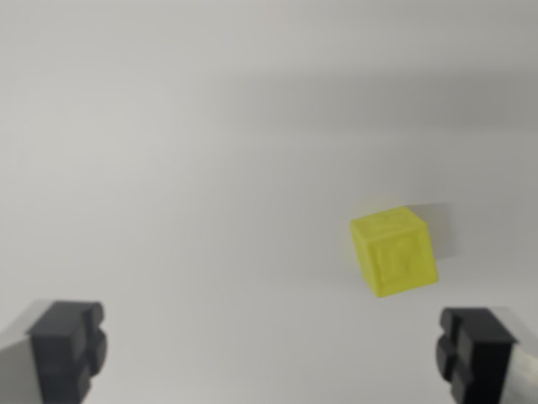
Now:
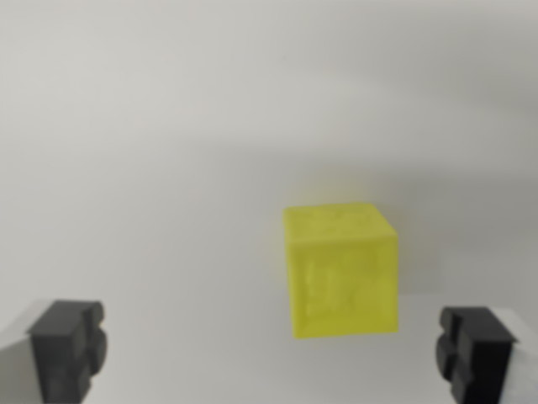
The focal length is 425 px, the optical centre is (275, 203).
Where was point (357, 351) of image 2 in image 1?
[415, 304]
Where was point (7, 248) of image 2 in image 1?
[183, 281]
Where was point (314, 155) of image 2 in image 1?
[363, 184]
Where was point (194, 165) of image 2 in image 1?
[290, 206]
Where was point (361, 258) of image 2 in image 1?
[408, 242]
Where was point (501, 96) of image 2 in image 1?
[473, 125]
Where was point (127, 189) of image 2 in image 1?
[251, 229]
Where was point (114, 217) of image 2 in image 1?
[246, 248]
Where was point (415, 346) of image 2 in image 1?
[453, 293]
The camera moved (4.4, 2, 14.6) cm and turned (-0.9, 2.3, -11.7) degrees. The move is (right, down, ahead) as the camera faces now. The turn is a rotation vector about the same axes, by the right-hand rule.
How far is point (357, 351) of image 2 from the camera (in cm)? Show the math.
Match in image 1: (415, 304)
Lens distortion: small
Without the rotation = (415, 304) rotated by (0.9, -2.3, 11.7) degrees = (374, 320)
Parallax in y = 320 - 351 = -31 px
Pixels from centre = 320 - 203 = 117 px
Depth = (focal length × move down - pixels from centre × move ahead) / parallax = (425 × 2 - 117 × 14.6) / (-31) = (850 - 1708.2) / (-31) = -858.2 / (-31) = 27.7 cm
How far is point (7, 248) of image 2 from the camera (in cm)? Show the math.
Match in image 1: (183, 281)
Lens distortion: small
Without the rotation = (183, 281) rotated by (0.9, -2.3, 11.7) degrees = (152, 253)
Parallax in x = 152 - 7 = 145 px
Pixels from centre = 152 - 275 = -123 px
Depth = (focal length × move right - pixels from centre × move ahead) / parallax = (425 × 4.4 - (-123) × 14.6) / 145 = (1870 - (-1795.8)) / 145 = 3665.8 / 145 = 25.3 cm
